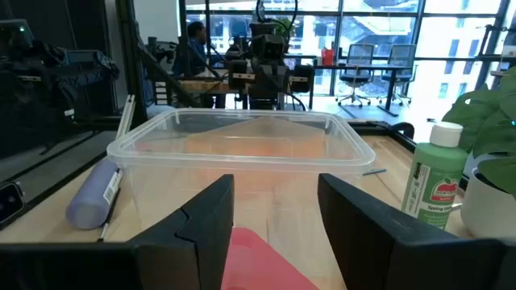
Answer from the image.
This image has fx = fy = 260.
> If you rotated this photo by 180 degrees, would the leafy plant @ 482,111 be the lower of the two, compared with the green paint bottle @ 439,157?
Yes.
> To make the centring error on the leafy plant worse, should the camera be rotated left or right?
Left.
